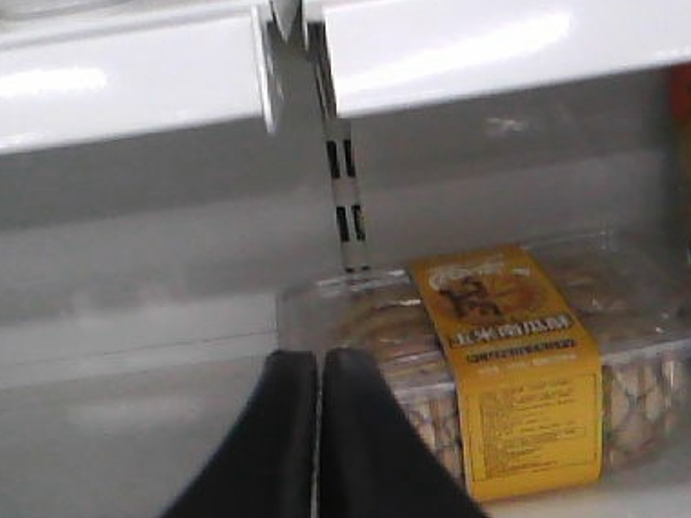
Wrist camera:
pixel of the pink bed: No pink bed visible
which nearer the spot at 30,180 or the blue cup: No blue cup visible
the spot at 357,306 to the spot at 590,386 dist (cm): 15.0
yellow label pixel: 524,366
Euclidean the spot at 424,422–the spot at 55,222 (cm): 33.1
